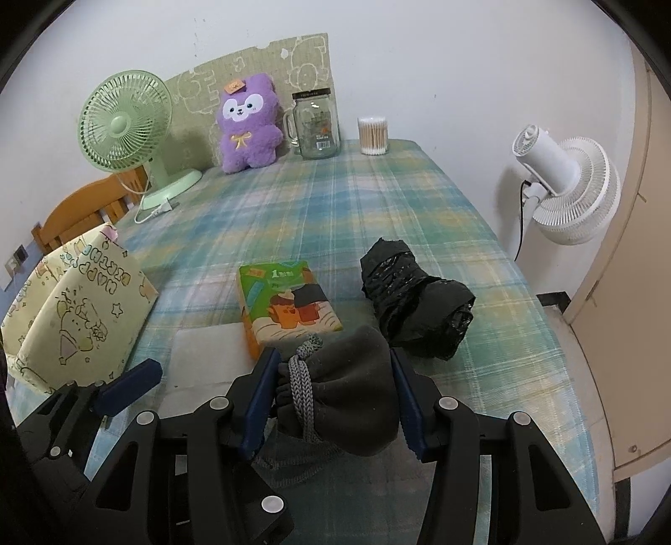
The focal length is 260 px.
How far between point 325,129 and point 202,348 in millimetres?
433

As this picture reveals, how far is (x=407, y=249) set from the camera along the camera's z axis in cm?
18.2

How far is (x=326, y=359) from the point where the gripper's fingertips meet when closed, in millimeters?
22

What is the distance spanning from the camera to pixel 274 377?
103 millimetres

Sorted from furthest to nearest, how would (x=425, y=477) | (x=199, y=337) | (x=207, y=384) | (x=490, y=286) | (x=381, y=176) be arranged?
(x=381, y=176) > (x=490, y=286) > (x=199, y=337) > (x=207, y=384) > (x=425, y=477)

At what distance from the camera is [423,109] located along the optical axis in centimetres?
46.4

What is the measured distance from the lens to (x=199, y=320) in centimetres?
20.0

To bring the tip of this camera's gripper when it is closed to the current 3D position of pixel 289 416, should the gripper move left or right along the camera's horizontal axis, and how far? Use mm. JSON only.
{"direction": "left", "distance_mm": 19}

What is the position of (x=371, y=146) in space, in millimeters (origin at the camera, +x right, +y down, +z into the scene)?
(73, -270, 435)

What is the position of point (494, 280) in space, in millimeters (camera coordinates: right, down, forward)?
(137, -7, 190)

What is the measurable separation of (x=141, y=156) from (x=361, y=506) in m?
0.607

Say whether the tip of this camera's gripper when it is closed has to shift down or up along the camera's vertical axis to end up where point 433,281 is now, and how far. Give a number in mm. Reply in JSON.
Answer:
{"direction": "up", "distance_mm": 40}

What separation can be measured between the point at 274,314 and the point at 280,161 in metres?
0.443

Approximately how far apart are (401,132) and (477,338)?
21.14 inches

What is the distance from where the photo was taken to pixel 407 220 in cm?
26.5

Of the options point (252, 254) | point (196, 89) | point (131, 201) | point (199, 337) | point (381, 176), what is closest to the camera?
point (199, 337)

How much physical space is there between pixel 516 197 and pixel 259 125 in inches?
28.11

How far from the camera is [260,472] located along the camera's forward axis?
113 mm

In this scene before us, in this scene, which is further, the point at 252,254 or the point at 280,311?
the point at 252,254

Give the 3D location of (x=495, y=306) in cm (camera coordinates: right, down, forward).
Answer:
(12.5, 1.4, 17.2)

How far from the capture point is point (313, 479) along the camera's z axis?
11.0 centimetres

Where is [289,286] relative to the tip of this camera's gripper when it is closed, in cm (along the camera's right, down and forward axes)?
(-3.1, -3.8, 4.4)

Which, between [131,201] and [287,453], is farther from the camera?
[131,201]

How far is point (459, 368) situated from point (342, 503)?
10.6 cm

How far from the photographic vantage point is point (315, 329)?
150 millimetres

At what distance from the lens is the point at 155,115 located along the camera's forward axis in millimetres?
319

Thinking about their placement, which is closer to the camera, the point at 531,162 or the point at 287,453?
the point at 287,453
